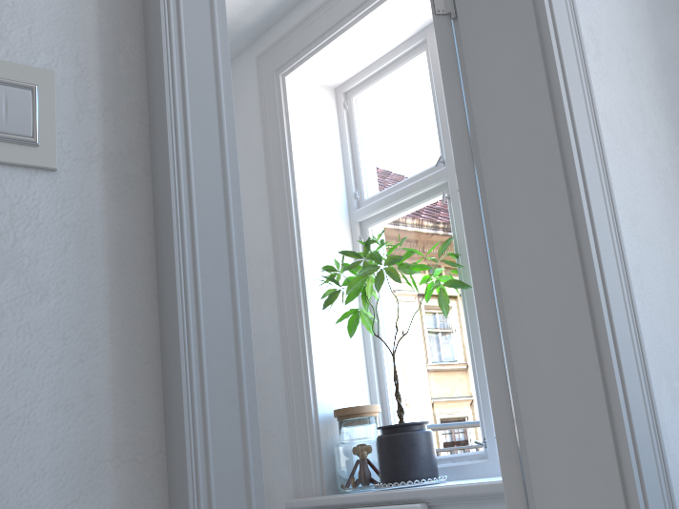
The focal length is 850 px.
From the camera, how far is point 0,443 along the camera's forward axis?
2.95 feet

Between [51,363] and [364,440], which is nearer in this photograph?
[51,363]

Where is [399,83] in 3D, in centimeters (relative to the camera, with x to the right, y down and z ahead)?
(27, -78, 385)

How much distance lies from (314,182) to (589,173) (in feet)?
7.78

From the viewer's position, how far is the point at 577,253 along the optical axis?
5.16 feet

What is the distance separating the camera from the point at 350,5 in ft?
11.7

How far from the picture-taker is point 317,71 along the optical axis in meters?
3.95

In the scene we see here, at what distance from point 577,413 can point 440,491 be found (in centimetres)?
143

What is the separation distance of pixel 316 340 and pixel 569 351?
7.15 feet

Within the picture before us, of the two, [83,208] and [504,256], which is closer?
[83,208]

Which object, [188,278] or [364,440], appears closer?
[188,278]

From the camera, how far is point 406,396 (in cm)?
367

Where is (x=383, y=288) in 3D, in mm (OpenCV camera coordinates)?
(202, 154, 3838)

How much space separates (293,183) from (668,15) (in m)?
2.04

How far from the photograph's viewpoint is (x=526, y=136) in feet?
5.55

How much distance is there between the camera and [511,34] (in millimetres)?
1743

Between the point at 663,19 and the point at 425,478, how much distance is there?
6.05 ft

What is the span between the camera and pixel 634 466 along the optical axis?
1.47m

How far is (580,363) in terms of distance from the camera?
1.55 m

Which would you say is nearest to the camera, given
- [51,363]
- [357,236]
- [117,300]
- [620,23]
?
[51,363]

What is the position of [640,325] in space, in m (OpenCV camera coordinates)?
(0.57, 0.13, 1.58)

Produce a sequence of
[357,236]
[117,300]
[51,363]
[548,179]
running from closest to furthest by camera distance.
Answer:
[51,363] < [117,300] < [548,179] < [357,236]

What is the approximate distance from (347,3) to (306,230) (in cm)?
100
